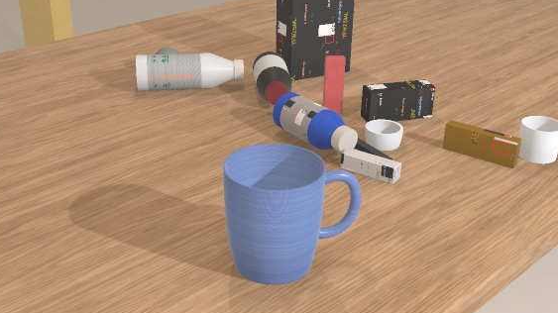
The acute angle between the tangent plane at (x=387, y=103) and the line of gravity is 0 deg.
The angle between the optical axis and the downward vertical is 63 deg.
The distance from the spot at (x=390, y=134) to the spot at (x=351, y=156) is 75 mm.
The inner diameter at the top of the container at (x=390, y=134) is 39 mm.
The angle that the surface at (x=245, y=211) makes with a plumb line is 1 deg.
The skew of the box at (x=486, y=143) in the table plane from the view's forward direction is 55 deg.
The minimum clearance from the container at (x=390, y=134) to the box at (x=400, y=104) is 34 mm.
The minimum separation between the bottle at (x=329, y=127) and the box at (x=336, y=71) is 40 mm.
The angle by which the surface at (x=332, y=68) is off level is 90 deg.
